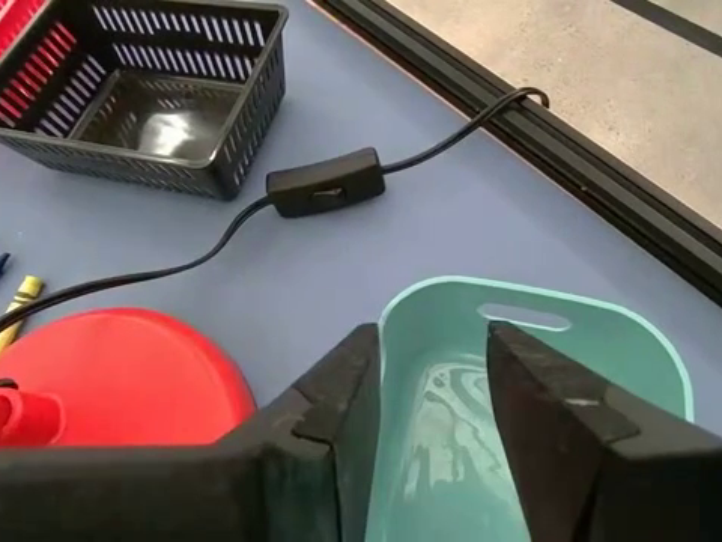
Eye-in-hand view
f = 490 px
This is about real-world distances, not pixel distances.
Q1. Let me check the distance from the spot at (489,243) to the spot at (602,53). Round it.
A1. About 140 cm.

Q2. Is the spot at (378,98) at less than 20 cm from the camera? Yes or no?
A2. No.

Q3. How far away does the spot at (569,86) sit from the point where this was shot? Round it.
A3. About 131 cm.

Q4. what's the real distance the spot at (569,86) to the spot at (378,98)
Round it.
A4. About 122 cm.

Q5. Can you tell if the spot at (346,426) is closer to the camera than the spot at (297,339)? Yes or no?
A5. Yes.

Q6. How far into the scene is the spot at (345,122), counting from the camera? Round it.
A6. About 30 cm.

